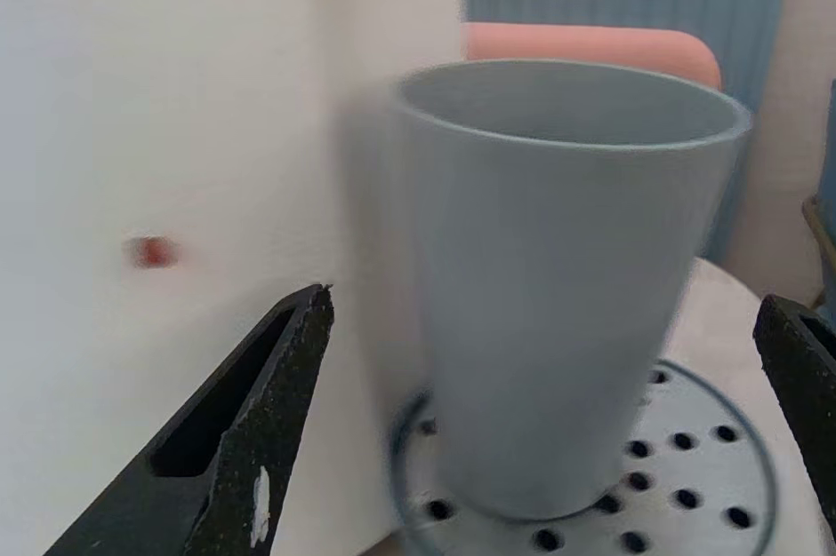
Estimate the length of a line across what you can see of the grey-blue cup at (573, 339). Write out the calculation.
Actual size: about 13.2 cm
Endpoints: (573, 62), (573, 512)
Apparent size = 512 - 62 = 450 px
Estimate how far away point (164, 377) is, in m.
0.139
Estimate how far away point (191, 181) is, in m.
0.123
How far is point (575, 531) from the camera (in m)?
0.177
